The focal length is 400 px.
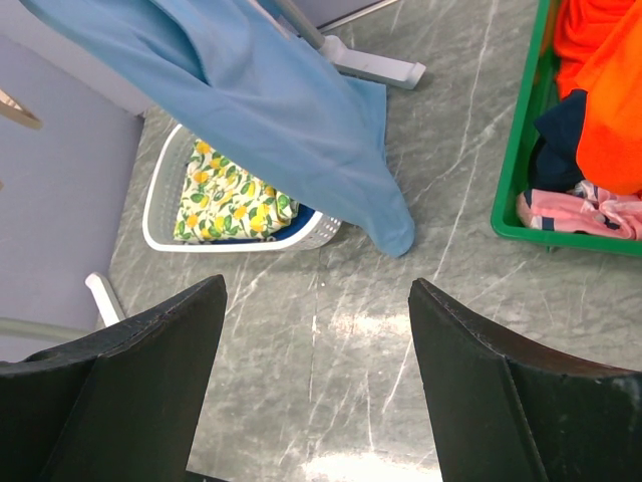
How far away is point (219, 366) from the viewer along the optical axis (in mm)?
577

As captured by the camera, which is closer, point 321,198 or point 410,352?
point 321,198

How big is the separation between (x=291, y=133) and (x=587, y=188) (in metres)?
0.28

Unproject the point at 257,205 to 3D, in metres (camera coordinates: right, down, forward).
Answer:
(-0.096, -0.045, 0.529)

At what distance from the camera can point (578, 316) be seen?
0.37m

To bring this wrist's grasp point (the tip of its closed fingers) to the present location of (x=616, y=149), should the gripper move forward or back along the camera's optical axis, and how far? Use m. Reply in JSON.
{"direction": "forward", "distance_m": 0.124}

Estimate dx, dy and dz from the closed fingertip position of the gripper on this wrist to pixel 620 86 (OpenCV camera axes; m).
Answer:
(0.204, -0.122, 0.117)

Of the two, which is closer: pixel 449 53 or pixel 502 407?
pixel 502 407

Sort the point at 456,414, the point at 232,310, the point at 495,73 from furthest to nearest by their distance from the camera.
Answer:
the point at 232,310
the point at 495,73
the point at 456,414

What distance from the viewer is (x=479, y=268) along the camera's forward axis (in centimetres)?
43.4

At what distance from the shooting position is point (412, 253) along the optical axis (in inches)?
18.83

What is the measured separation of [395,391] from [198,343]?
365 millimetres

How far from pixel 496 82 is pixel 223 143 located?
0.37m

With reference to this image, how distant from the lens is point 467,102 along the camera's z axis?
0.50 meters

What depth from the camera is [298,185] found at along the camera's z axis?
36.5cm

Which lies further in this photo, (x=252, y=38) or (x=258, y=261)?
(x=258, y=261)

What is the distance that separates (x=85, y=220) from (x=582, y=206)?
860mm

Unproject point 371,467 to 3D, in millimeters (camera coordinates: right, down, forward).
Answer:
(47, 249, 427)

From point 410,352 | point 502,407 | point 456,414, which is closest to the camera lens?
point 502,407

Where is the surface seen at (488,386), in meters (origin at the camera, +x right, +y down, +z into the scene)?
(0.030, 0.028, 0.075)

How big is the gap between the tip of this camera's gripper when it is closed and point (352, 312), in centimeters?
35.5

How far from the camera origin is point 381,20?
2.056 ft

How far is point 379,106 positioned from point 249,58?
262mm

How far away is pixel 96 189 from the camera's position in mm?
836

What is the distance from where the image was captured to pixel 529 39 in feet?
1.60

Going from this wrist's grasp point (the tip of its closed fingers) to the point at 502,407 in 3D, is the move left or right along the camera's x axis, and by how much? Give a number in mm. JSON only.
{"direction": "right", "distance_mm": 36}
